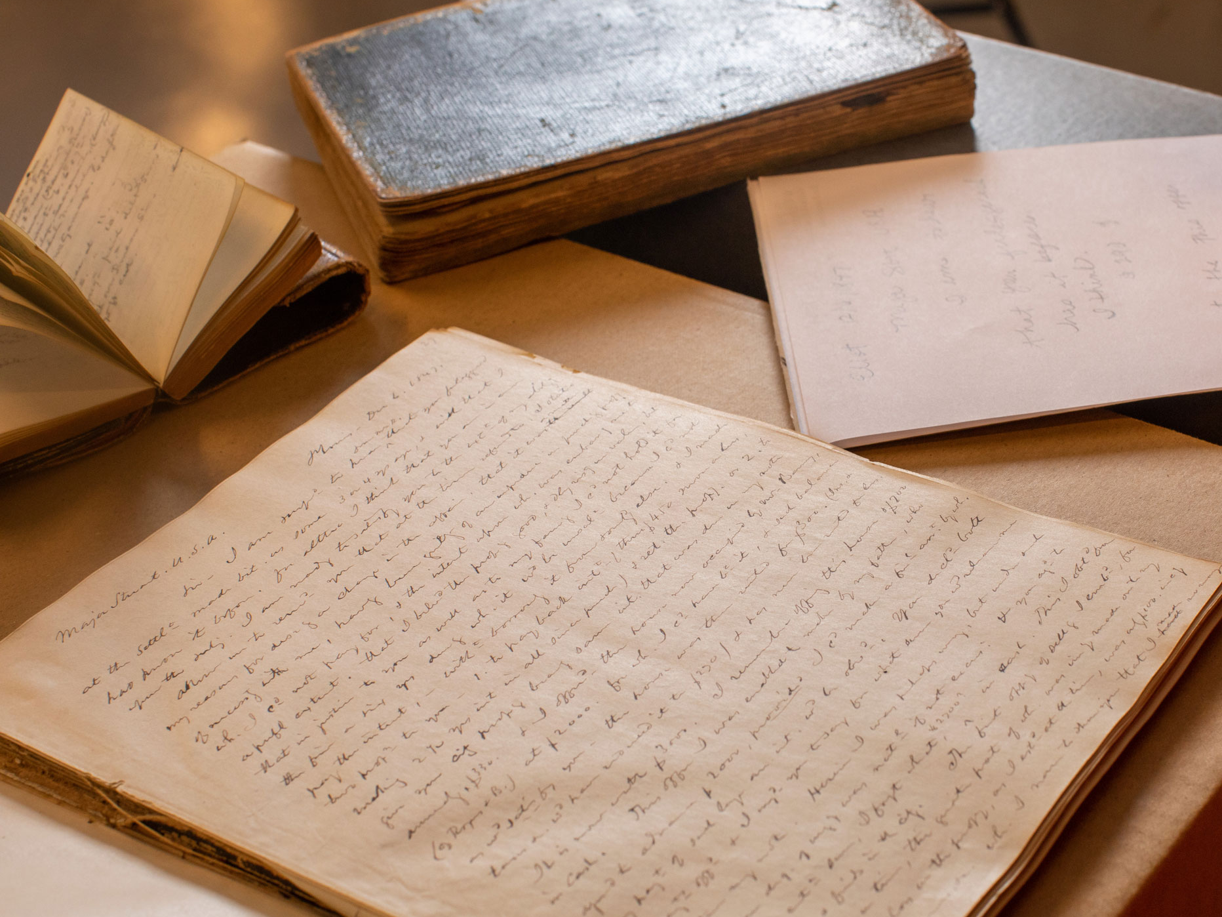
Give me the depth of the handwritten note on white paper seen at (1125, 283). Tell me briefly.
Depth: 515 mm.
From the camera's point of view, which is nearer: the spot at pixel (15, 283) or the spot at pixel (503, 46)? Tell me briefly.
the spot at pixel (15, 283)
Report the depth value at the worn leather book cover seen at (617, 91). Tell me briefly.
That's 588 mm.
the depth at the spot at pixel (505, 299)? Tell me briefly.
Estimated at 546 mm.
